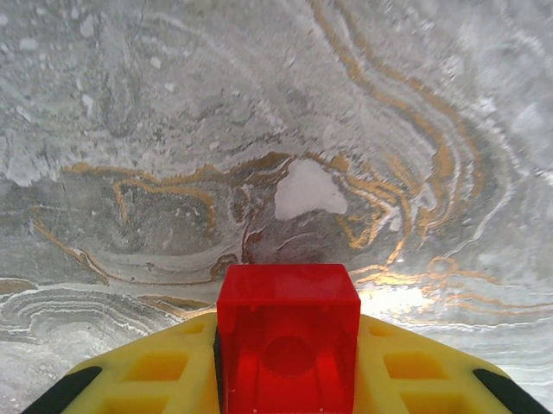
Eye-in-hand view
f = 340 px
[INFO] the spot at column 445, row 371/the spot at column 364, row 235 farther from lens: The spot at column 364, row 235.
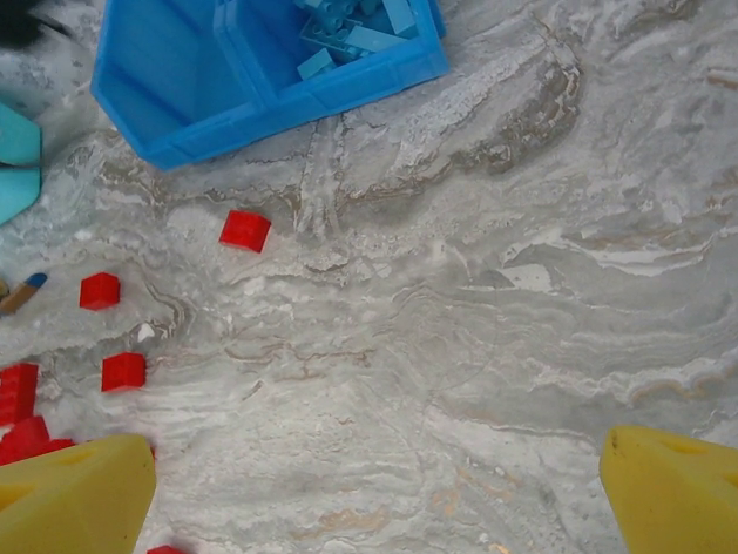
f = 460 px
[INFO] the spot at column 244, row 467/the spot at column 24, row 431 farther from lens: The spot at column 24, row 431.
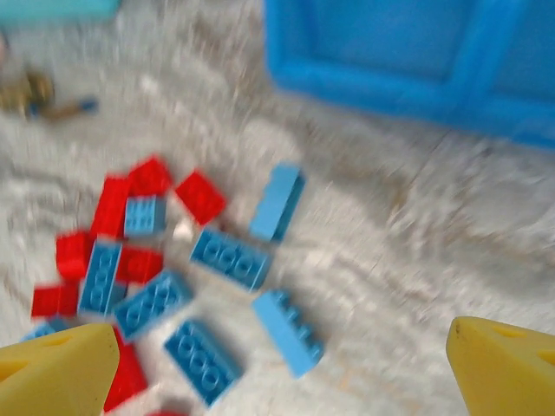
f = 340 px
[INFO] the spot at column 419, row 86/the spot at column 110, row 335 farther from lens: The spot at column 419, row 86.
